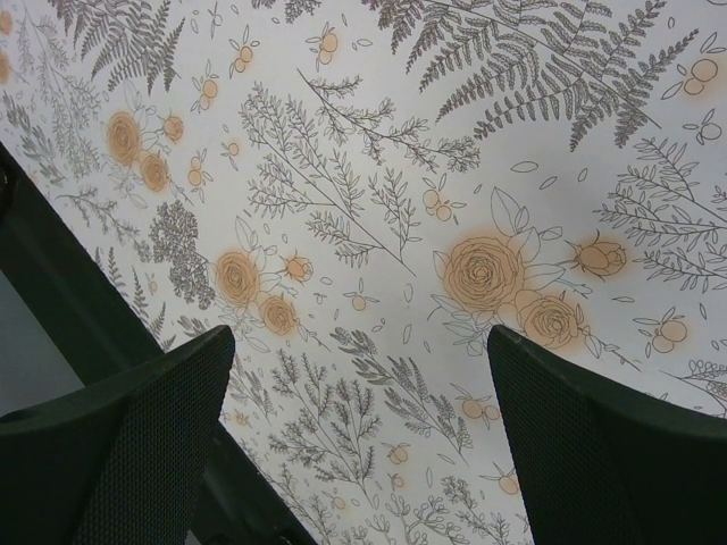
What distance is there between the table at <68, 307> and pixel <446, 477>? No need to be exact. 38 centimeters
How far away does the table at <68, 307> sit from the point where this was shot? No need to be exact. 42 centimeters
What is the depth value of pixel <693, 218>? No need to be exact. 19 centimeters
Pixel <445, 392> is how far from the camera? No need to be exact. 26 centimeters
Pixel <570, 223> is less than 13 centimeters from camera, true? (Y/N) N
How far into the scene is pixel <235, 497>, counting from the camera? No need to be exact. 36 centimeters
